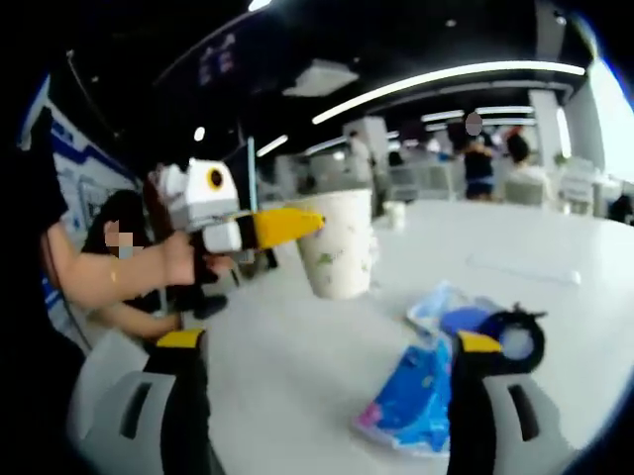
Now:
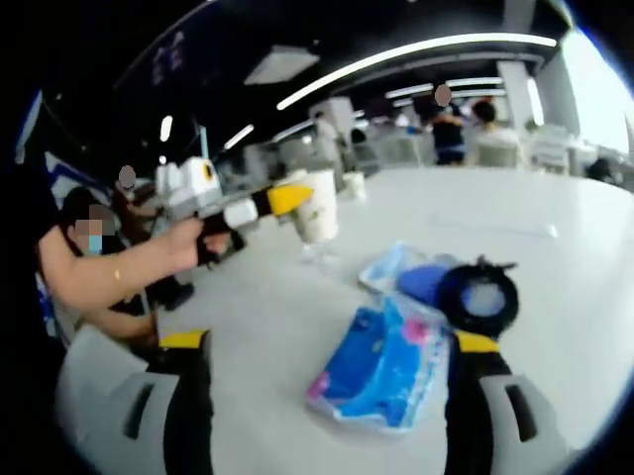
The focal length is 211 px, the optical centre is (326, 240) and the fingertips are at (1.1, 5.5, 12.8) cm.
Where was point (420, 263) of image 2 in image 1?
[461, 305]
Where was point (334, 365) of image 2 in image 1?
[385, 397]
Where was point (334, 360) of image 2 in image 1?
[384, 393]
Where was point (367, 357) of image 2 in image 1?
[417, 392]
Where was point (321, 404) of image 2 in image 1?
[376, 433]
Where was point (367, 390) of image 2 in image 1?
[418, 421]
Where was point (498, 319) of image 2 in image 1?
[526, 363]
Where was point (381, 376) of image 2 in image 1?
[431, 409]
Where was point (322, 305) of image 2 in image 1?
[368, 337]
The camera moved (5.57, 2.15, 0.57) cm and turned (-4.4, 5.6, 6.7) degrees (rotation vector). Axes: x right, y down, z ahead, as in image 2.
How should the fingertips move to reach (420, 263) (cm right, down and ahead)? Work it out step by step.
In image 1: (461, 305)
Lens distortion: too large to triangulate
Depth by eye ~ 29.7 cm
Right of the camera ~ 14.4 cm
Down from the camera ~ 3.5 cm
From the fingertips = (right, down, depth) - fingertips = (14.4, 3.5, 29.7) - (1.1, 5.5, 12.8) = (13.3, -2.0, 16.9) cm
Between the fingers? no
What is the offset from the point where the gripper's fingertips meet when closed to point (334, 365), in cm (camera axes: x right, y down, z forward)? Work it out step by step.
In image 1: (385, 397)
Lens distortion: too large to triangulate
Depth by eye ~ 18.7 cm
Right of the camera ~ 0.8 cm
Down from the camera ~ 12.7 cm
From the fingertips = (right, down, depth) - fingertips = (0.8, 12.7, 18.7) - (1.1, 5.5, 12.8) = (-0.3, 7.2, 5.9) cm
Between the fingers? no
